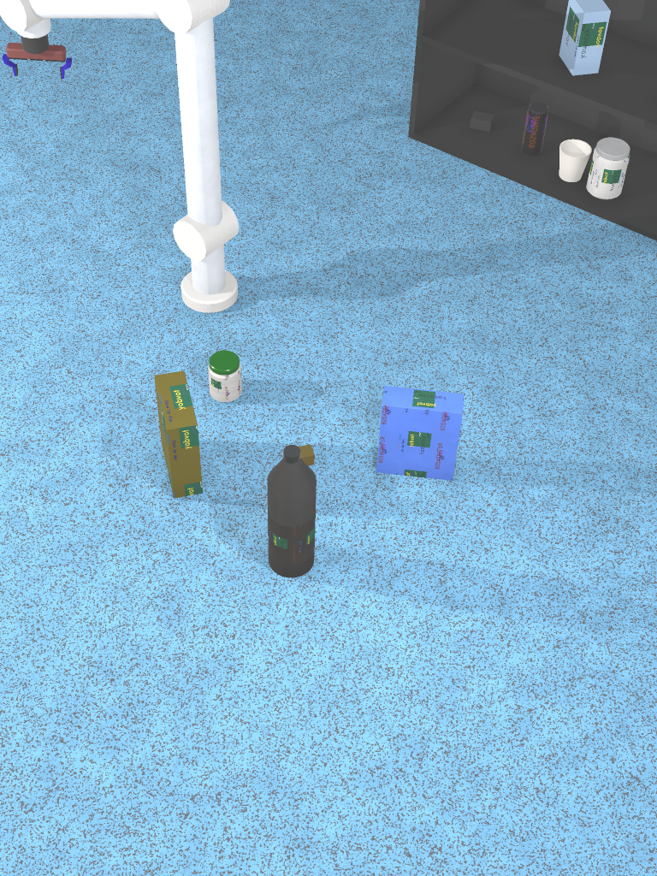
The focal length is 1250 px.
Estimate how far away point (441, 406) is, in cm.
241.8
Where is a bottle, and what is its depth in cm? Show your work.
Pixel: (291, 515)
Edges: (268, 511), (315, 511)
Size in pixels = 315 - 268 = 47 px
Real size ≈ 8.5 cm
Depth = focal length × real size / size in pixels = 1250 × 8.5 / 47 = 226.1 cm
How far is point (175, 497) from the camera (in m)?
2.502
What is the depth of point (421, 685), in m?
2.227
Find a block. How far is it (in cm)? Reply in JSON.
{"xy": [307, 454], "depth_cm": 255.1}
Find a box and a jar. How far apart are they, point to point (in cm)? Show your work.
Box: at (419, 432), depth ≈ 246.0 cm
Jar: at (225, 376), depth ≈ 262.7 cm
Offset in the image plane ≈ 41.2 cm
Depth offset = 262.7 - 246.0 = 16.7 cm
Total distance = √(offset in the image plane² + depth offset²) = √(41.2² + 16.7²) = 44.5 cm
